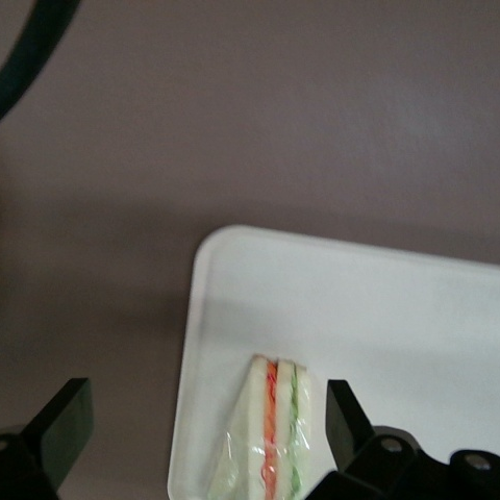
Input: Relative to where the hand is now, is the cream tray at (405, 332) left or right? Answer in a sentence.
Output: Compared with the jaws, the cream tray at (405, 332) is off to the right.
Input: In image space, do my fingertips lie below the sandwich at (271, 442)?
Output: No.
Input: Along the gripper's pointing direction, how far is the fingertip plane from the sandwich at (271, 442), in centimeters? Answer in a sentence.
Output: In the gripper's forward direction, the gap from the tips to the sandwich at (271, 442) measures 11.2 centimeters.
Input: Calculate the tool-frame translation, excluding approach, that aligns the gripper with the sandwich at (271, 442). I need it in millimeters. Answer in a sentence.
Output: Move the gripper 34 millimeters to the right and 103 millimeters down.
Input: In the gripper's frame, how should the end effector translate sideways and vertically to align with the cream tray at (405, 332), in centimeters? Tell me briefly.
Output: Shift 14.2 centimeters to the right and 3.4 centimeters down.
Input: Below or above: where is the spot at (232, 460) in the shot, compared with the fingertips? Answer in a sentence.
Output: In the shot, the spot at (232, 460) is below the fingertips.
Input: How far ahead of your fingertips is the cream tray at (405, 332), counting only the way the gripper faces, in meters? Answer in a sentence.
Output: The gripper's remaining advance to be level with the cream tray at (405, 332) is 0.149 meters.
